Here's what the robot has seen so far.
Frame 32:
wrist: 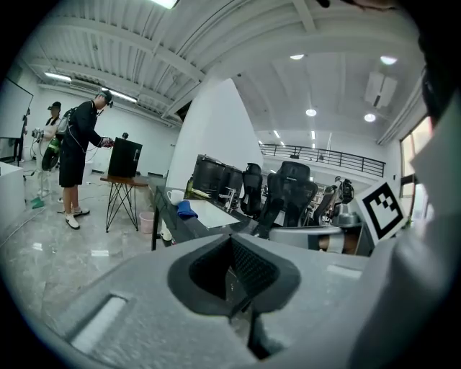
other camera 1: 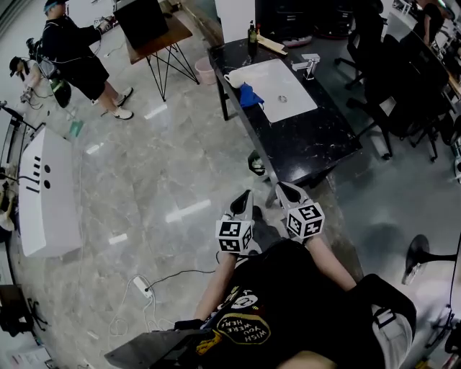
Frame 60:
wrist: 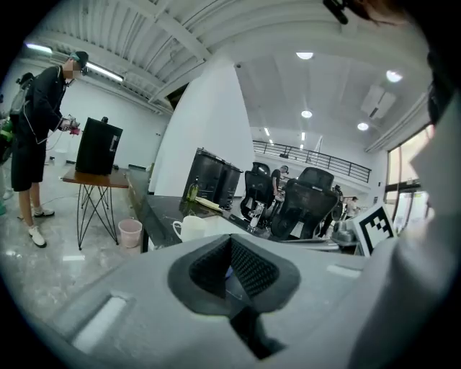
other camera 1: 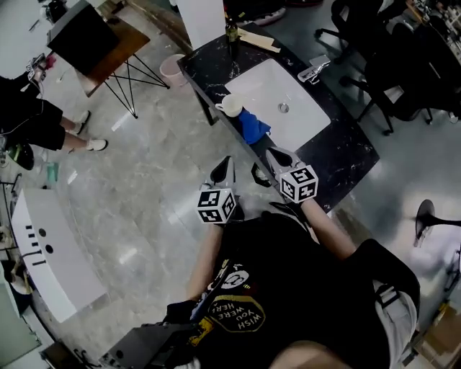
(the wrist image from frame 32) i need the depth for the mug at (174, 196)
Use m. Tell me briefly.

It's 0.61 m away.

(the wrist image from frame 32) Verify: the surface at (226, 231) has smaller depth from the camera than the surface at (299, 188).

yes

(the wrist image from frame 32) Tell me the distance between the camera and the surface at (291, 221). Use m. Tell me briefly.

The surface at (291, 221) sits about 1.03 m away.

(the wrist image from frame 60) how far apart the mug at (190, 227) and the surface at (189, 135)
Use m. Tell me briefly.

approx 1.06 m

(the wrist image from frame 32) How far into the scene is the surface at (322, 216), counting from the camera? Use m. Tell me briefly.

The camera is 1.47 m from the surface at (322, 216).

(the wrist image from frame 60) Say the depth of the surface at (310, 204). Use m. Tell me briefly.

Estimated at 0.87 m.

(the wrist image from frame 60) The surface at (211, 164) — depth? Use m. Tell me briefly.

Its depth is about 1.62 m.

